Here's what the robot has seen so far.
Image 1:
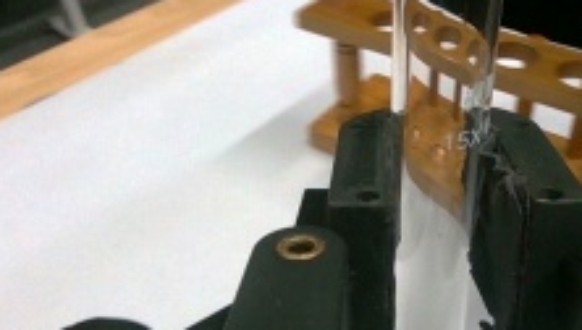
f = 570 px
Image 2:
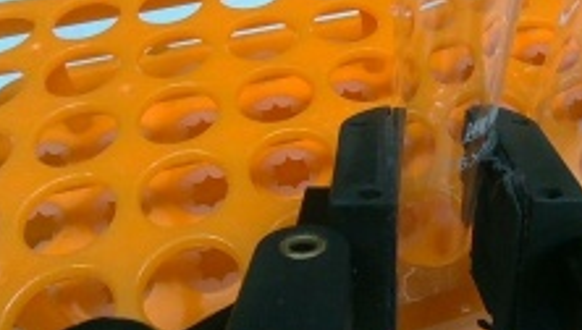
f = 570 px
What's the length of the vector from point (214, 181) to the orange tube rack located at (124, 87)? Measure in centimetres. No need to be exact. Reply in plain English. Roughly 4 cm.
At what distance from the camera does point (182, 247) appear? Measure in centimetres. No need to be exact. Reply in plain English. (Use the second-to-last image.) Looks like 29 cm.
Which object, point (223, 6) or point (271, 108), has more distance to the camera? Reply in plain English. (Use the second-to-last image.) Point (223, 6) is the farther one.
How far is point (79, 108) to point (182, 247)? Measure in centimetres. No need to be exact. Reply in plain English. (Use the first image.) Roughly 15 cm.
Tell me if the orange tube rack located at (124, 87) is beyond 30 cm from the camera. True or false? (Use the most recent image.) false
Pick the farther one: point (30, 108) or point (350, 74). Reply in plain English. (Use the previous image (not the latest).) Probably point (30, 108).
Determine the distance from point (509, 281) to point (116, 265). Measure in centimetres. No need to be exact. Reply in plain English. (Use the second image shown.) Just about 7 cm.
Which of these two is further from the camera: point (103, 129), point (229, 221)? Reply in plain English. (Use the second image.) Point (103, 129).
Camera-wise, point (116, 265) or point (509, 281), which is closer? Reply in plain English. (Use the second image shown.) The nearer one is point (509, 281).
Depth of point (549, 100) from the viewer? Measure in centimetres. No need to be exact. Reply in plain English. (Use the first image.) Roughly 21 cm from the viewpoint.
